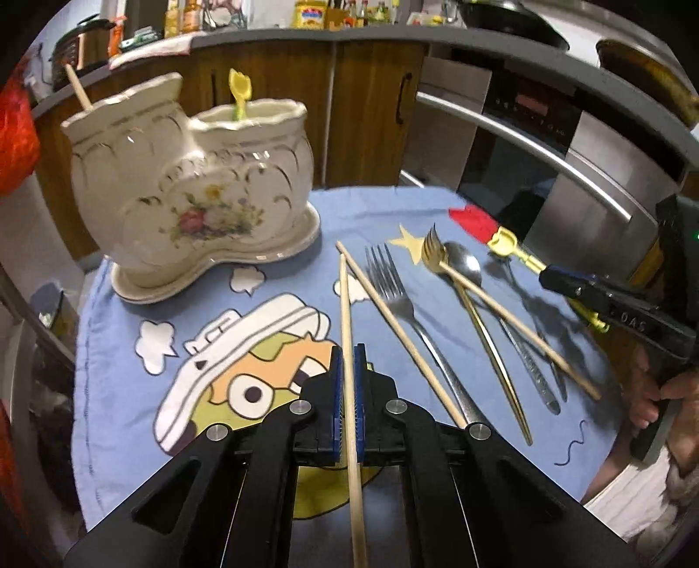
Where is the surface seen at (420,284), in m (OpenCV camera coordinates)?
(0.057, -0.004, 0.216)

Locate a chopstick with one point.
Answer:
(347, 331)

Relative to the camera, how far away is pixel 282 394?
0.144m

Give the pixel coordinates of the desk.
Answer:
(109, 437)

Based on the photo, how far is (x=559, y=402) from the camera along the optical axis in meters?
0.148

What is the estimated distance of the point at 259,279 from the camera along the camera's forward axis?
19.9 centimetres

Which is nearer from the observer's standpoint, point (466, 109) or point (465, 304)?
point (465, 304)

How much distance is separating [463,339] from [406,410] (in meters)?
0.124

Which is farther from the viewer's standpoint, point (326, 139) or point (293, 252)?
point (326, 139)

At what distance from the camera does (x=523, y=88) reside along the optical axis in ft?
0.981

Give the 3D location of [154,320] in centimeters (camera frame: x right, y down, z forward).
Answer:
(-14.5, 2.4, 16.0)

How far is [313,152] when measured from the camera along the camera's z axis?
3.341 feet

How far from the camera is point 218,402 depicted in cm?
13.3

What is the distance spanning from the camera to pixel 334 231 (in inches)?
9.62

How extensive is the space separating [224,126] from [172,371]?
151 millimetres

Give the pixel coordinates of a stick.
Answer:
(78,89)

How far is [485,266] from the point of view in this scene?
0.796ft

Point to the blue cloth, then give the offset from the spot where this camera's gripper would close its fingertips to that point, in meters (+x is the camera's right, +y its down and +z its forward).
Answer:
[130, 393], offset (-0.142, 0.033, -0.010)

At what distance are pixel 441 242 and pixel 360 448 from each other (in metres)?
0.228

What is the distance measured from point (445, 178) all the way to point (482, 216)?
0.303 meters

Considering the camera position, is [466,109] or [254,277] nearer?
[254,277]
